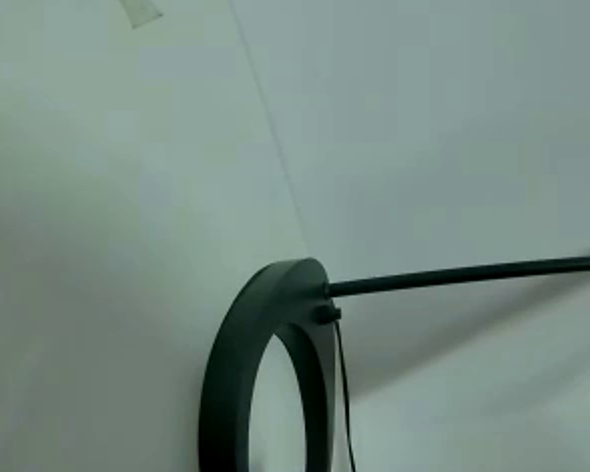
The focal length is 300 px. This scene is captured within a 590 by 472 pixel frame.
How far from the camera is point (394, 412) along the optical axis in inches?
14.92

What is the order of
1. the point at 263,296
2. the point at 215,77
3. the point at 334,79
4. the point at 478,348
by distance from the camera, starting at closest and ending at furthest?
the point at 263,296 → the point at 215,77 → the point at 334,79 → the point at 478,348

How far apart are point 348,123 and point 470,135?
4.13 inches

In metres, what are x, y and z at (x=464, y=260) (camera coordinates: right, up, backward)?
(0.172, -0.017, -0.288)

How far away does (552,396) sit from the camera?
33.5cm

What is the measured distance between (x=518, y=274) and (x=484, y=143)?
12.4 cm

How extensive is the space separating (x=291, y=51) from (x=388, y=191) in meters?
0.142

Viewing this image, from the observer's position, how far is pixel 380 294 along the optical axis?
0.315 m

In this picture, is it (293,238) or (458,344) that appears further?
(458,344)

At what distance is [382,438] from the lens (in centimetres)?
38.1

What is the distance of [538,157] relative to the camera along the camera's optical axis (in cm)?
24.2

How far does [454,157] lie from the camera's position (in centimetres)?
25.8

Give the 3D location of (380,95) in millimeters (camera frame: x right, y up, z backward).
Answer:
(68, 117, -248)

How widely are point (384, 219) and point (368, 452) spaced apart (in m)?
0.344

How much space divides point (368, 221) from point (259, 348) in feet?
0.644

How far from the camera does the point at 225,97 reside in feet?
0.617

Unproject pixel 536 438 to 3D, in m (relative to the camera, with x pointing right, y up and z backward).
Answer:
(0.368, -0.272, -0.305)

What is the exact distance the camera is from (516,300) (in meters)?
0.294

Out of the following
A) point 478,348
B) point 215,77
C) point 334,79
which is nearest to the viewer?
point 215,77

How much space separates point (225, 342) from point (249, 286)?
0.139 feet

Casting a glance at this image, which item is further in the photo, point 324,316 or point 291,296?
point 324,316

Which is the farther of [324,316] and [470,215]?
[470,215]

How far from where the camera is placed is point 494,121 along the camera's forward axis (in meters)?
0.239
